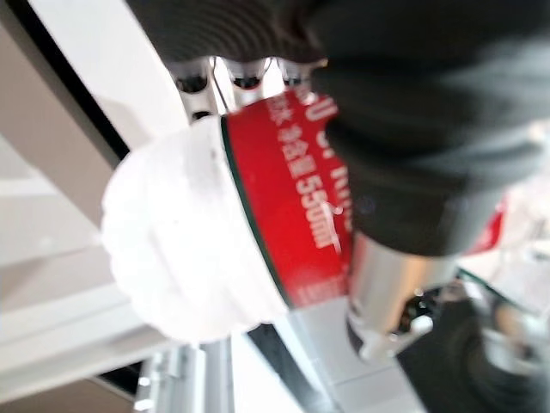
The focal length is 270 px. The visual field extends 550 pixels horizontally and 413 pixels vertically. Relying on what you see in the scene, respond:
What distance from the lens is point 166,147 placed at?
0.300 feet

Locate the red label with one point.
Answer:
(292, 216)

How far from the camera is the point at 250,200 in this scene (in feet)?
0.260

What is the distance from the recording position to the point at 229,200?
0.079 m

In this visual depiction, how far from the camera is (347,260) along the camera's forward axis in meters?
0.083

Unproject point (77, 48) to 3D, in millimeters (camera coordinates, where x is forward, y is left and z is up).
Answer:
(143, 108, 92)

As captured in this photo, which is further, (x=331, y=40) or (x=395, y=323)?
(x=395, y=323)

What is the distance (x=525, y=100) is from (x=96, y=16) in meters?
0.182

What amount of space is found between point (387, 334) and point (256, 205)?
0.186ft

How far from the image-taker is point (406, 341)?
0.283 feet

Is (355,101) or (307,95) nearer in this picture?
(355,101)

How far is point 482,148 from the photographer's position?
0.050m

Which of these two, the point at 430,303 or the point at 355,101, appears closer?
the point at 355,101

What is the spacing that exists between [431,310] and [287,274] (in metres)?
0.042

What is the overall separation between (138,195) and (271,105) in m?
0.051

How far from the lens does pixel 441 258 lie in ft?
0.210

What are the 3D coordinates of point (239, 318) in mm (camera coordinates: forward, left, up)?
(93, 14, -34)

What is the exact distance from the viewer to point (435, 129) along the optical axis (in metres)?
0.050
